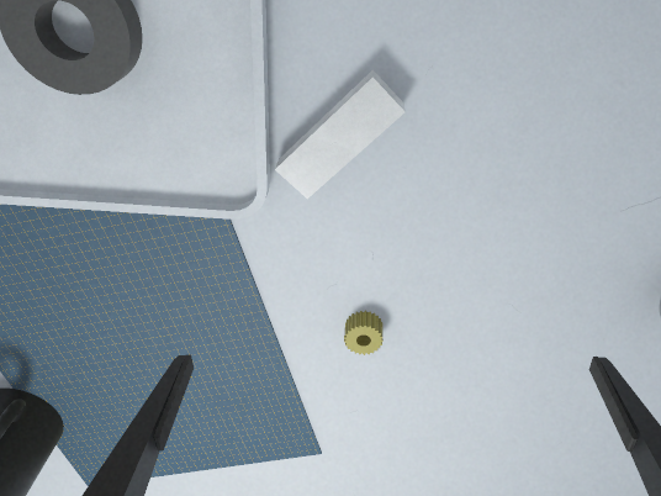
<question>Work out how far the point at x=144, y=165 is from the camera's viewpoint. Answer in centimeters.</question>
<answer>I'd say 37.9 centimeters.</answer>
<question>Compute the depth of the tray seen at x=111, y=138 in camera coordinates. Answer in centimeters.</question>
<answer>I'd estimate 37.0 centimeters.</answer>
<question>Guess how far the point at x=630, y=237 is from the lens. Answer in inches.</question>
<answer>The point at x=630, y=237 sits about 15.2 inches away.</answer>
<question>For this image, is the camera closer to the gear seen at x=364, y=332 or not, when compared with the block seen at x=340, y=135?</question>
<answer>no</answer>
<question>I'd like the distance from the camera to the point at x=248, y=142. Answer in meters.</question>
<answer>Close to 0.364 meters.</answer>
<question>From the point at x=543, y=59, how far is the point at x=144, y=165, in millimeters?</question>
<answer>About 267 millimeters.</answer>
